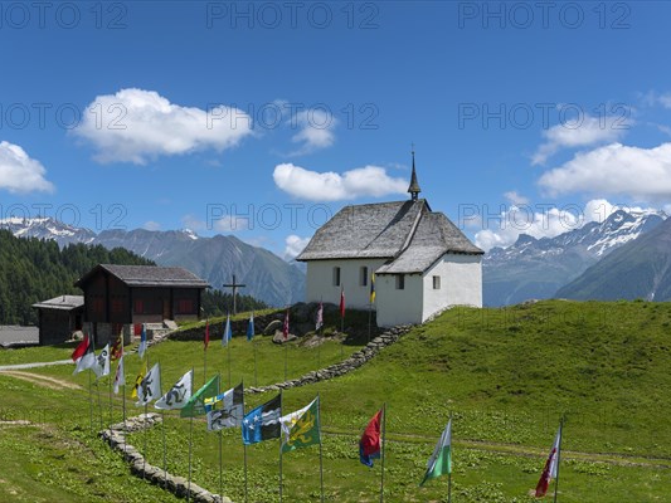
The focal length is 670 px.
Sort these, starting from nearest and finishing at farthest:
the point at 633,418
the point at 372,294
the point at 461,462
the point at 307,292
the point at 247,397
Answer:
the point at 461,462, the point at 633,418, the point at 247,397, the point at 372,294, the point at 307,292

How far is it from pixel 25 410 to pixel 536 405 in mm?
30306

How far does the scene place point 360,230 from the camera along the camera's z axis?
2757 inches

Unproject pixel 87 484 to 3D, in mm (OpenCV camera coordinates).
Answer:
(-9843, 9271, 26354)

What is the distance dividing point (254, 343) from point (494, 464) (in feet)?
115

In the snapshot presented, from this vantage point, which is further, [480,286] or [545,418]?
[480,286]

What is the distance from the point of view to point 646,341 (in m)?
44.7

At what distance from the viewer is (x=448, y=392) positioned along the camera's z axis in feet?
140

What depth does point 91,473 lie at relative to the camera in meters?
27.8

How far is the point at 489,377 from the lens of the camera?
44.0 metres

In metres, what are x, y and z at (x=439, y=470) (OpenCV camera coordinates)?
(3.12, 6.56, 19.90)

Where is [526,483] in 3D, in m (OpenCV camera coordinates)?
(7.72, 9.37, 26.94)

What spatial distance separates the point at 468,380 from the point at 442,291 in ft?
51.8

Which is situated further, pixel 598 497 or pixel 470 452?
pixel 470 452

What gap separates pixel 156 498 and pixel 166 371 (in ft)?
98.3

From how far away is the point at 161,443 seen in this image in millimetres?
32989

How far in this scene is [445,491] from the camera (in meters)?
25.8

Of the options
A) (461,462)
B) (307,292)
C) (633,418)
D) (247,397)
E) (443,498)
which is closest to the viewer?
(443,498)

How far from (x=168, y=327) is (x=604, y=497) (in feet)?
195

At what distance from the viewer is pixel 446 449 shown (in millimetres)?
19950

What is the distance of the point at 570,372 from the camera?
42.5 metres

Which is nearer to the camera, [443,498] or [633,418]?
[443,498]

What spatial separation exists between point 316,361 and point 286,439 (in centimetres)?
3112
